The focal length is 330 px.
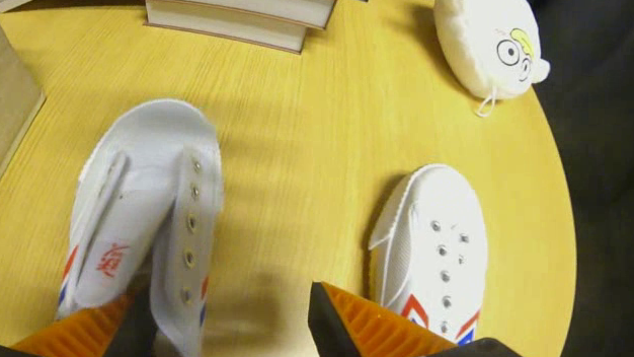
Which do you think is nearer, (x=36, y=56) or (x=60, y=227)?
(x=60, y=227)

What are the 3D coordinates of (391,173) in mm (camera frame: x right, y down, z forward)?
(63, -4, 274)

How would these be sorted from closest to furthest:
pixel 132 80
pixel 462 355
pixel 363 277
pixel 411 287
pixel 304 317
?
pixel 462 355, pixel 411 287, pixel 304 317, pixel 363 277, pixel 132 80

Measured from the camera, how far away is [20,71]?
0.172 meters

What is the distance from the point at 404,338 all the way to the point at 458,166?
0.765 feet

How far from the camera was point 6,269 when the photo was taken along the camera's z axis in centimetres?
15.0

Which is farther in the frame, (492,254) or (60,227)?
(492,254)

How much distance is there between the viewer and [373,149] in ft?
0.925

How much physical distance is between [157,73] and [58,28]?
0.560ft

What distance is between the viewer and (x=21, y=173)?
18.4 cm

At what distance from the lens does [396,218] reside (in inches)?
8.18

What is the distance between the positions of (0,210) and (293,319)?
0.778ft

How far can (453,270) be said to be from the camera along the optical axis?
191 millimetres

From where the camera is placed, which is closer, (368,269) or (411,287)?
(411,287)

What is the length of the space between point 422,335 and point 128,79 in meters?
0.307

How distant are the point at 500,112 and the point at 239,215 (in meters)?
0.345

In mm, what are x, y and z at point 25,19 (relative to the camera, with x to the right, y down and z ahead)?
(-355, -235, 251)

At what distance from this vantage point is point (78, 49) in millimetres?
254

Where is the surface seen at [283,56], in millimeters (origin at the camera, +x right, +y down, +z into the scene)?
(-30, -141, 314)

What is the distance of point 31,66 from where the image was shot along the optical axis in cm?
22.9

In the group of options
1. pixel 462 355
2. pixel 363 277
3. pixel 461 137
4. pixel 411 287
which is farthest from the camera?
pixel 461 137

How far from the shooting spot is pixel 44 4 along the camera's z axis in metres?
0.268

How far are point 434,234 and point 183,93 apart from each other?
0.234 metres
